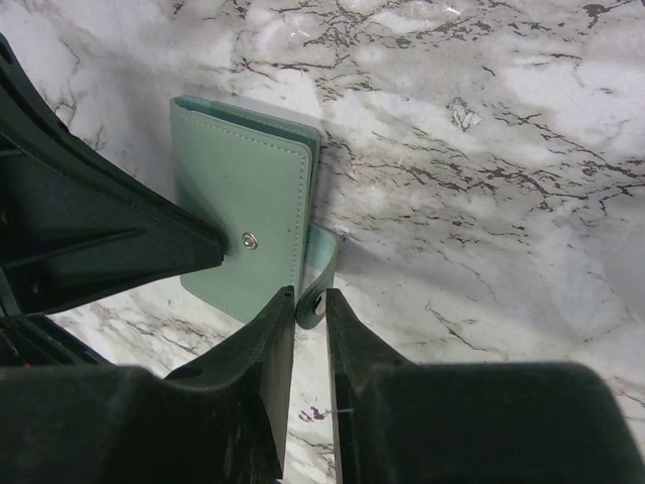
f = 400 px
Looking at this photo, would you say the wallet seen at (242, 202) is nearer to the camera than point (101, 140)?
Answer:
yep
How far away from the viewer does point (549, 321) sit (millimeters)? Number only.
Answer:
146
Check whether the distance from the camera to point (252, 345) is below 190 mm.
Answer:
yep
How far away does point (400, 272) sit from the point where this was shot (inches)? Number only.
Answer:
6.7
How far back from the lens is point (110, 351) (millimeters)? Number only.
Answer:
339
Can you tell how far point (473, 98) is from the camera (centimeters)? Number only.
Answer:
13.0
